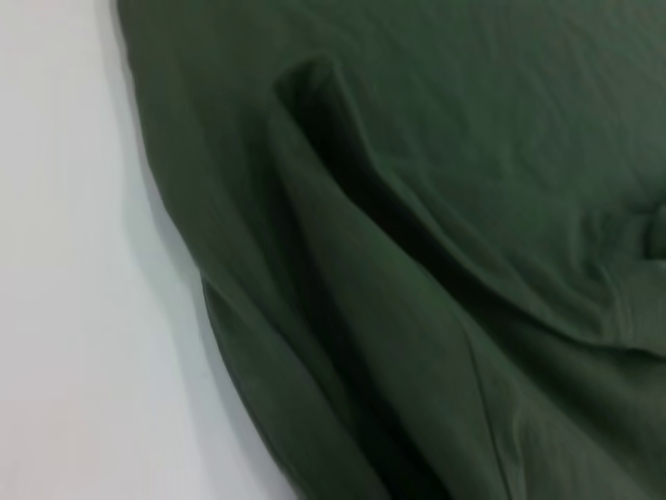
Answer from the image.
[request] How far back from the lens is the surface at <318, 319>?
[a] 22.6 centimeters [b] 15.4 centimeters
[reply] [a] 22.6 centimeters
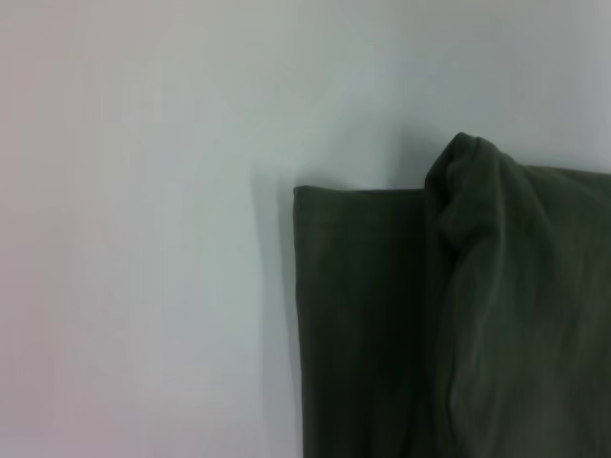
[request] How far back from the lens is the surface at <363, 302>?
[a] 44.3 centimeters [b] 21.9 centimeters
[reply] [b] 21.9 centimeters
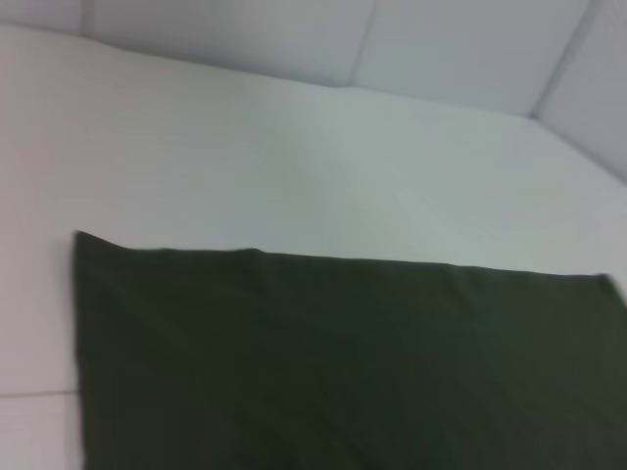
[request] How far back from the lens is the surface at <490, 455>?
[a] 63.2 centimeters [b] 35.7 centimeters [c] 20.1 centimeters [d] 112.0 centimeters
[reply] [b] 35.7 centimeters
